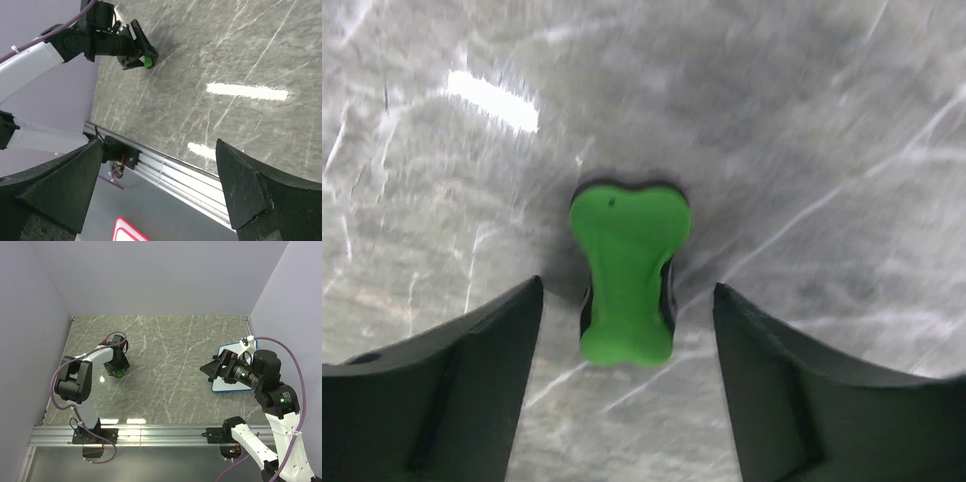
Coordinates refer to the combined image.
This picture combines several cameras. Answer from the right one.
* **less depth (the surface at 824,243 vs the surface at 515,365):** The surface at 515,365
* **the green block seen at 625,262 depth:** 4.9 inches
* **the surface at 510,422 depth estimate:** 4.5 inches
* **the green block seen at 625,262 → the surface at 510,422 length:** 2.3 inches
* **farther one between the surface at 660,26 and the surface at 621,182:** The surface at 621,182
